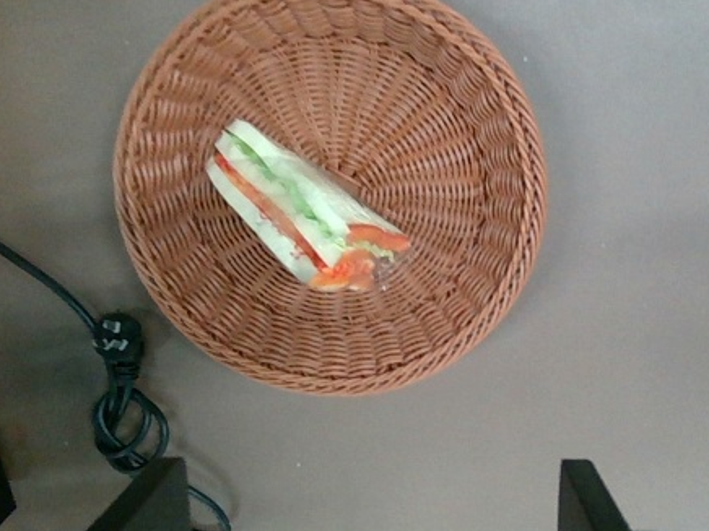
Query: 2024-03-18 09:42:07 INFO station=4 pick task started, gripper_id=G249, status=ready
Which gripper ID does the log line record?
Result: G249
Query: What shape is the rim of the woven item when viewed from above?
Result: The rim is round.
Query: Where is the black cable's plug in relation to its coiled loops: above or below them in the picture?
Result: Above the loops
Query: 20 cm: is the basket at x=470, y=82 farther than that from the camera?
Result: Yes
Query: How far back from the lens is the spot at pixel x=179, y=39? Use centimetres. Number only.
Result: 41.1
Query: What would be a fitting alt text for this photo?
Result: A wrapped sandwich lies in a brown wicker basket on a grey surface, with a coiled black power cable nearby.
